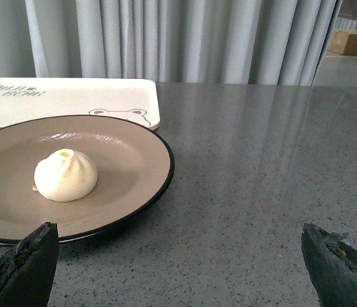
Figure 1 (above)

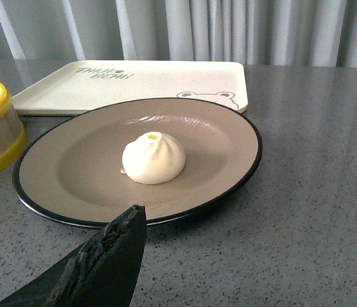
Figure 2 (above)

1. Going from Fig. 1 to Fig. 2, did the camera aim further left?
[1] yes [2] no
1
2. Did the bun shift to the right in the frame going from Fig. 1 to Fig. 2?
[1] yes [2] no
1
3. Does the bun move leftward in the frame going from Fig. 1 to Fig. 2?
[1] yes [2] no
2
